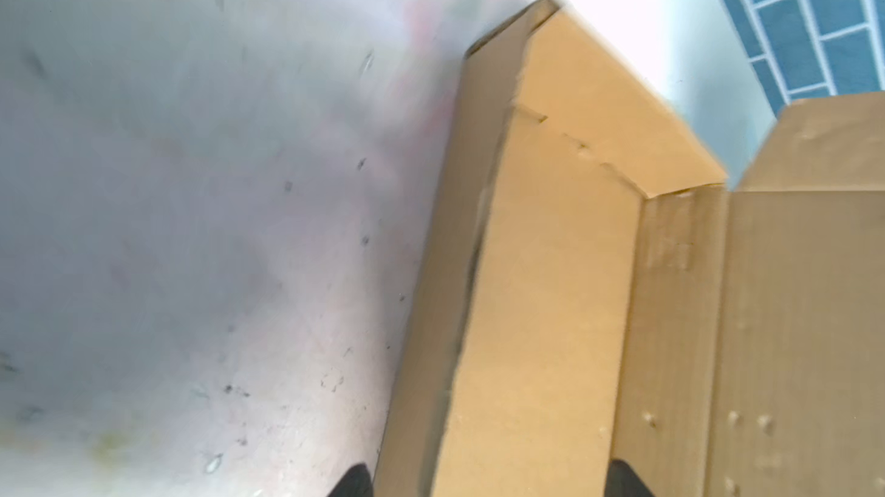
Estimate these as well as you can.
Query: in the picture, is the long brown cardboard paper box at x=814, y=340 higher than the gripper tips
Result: yes
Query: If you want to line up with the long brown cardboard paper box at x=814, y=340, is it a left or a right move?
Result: right
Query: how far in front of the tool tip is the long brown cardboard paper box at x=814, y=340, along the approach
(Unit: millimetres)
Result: 103
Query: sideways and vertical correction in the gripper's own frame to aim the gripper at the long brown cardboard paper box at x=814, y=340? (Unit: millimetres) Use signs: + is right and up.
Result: [172, -47]
